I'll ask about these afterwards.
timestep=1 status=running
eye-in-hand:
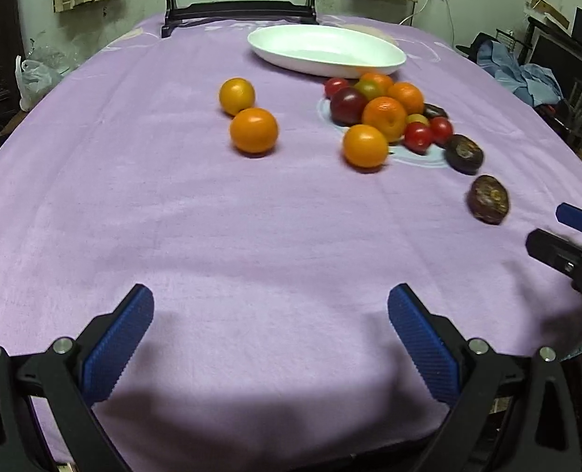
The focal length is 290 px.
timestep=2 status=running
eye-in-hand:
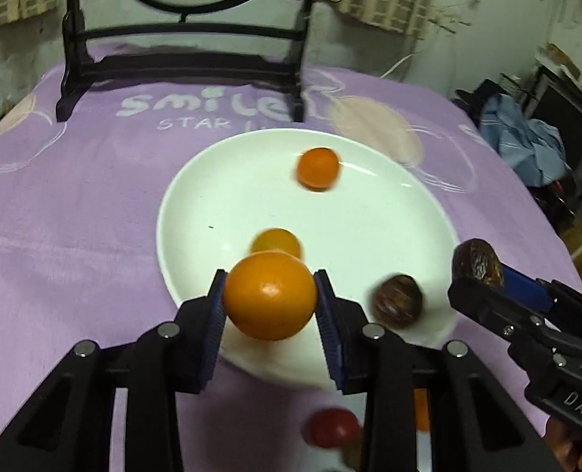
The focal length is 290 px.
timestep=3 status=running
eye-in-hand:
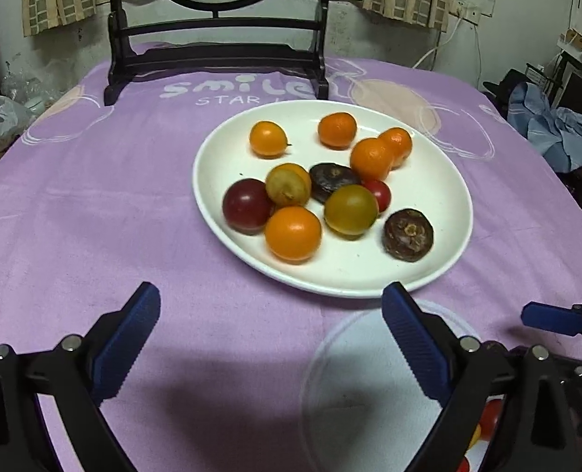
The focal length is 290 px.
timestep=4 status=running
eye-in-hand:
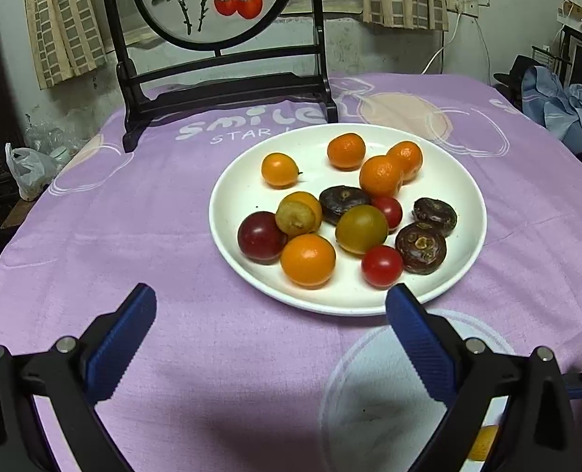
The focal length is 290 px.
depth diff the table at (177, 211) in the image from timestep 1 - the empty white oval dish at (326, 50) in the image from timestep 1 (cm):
-24
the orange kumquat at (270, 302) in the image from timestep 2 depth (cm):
10
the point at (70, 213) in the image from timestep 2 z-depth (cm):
20
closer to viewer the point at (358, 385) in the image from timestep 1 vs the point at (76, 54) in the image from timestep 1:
point at (358, 385) in the image from timestep 1
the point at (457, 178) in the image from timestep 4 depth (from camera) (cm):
26
